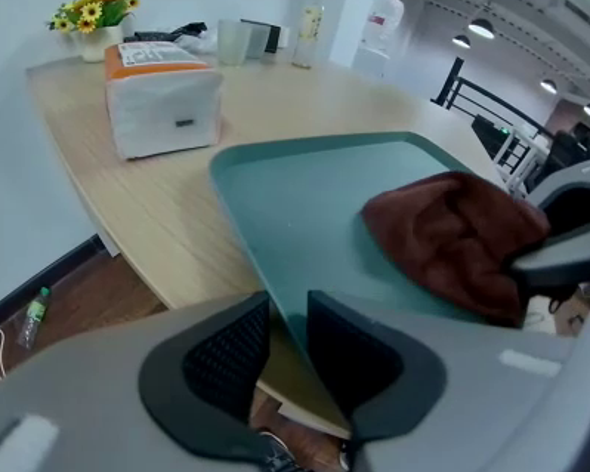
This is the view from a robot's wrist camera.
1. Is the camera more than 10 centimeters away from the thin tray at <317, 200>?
Yes
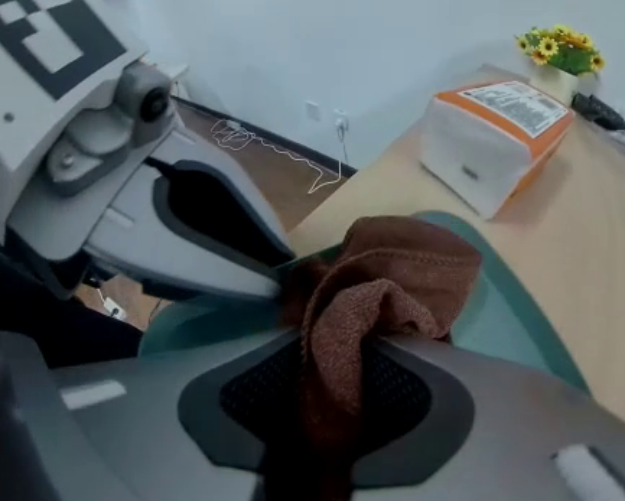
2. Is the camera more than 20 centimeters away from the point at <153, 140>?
No
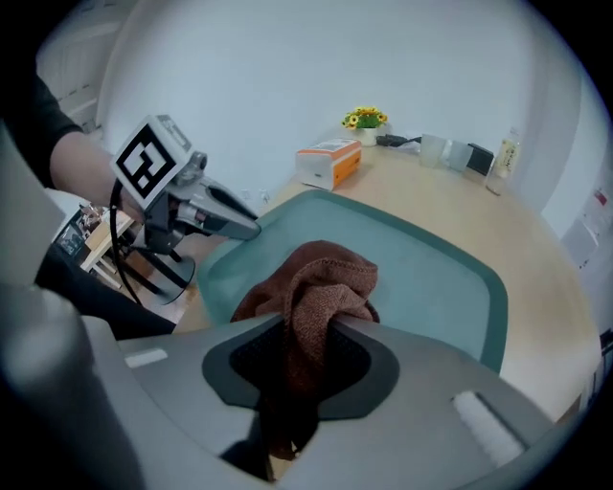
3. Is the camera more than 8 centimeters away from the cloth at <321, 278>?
Yes
